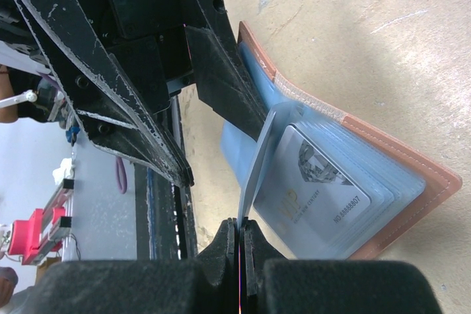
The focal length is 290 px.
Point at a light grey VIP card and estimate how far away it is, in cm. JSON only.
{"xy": [310, 198], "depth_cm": 14.8}
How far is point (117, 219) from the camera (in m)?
0.503
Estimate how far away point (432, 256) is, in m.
0.159
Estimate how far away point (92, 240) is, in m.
0.589
